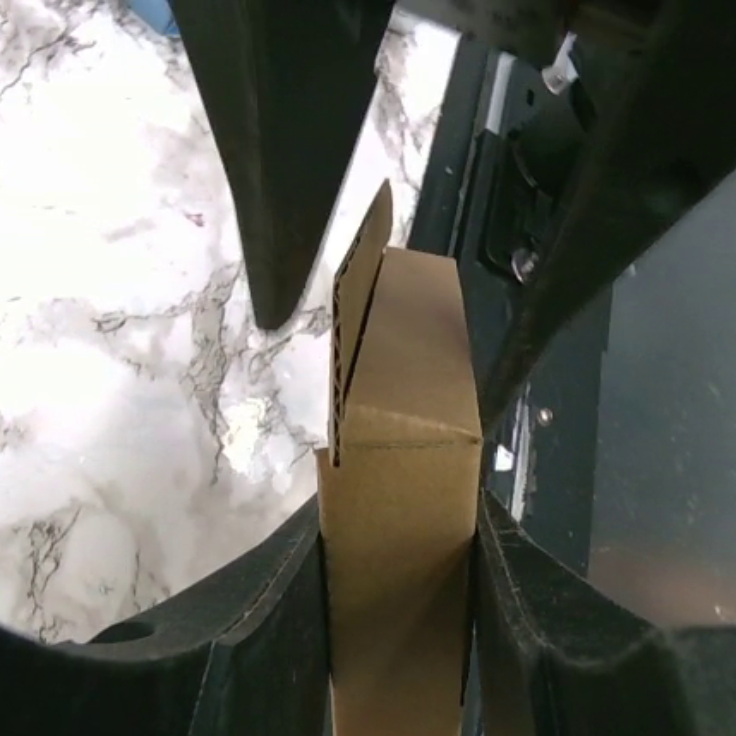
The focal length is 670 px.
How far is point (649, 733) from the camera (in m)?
0.033
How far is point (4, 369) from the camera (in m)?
0.254
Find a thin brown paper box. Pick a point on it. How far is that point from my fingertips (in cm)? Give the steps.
Where the fingertips would meet: pixel (404, 505), depth ≈ 14.9 cm
Thin brown paper box: pixel (400, 462), depth ≈ 10.9 cm
Ahead = object depth - fingertip depth = 10.9 - 14.9 = -4.0 cm
Right of the fingertips ≈ 0.1 cm
Down from the fingertips ≈ -1.2 cm
Straight-line distance = √(ahead² + right² + down²) = √((-4.0)² + 0.1² + (-1.2)²) = 4.2 cm
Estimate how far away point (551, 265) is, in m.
0.112
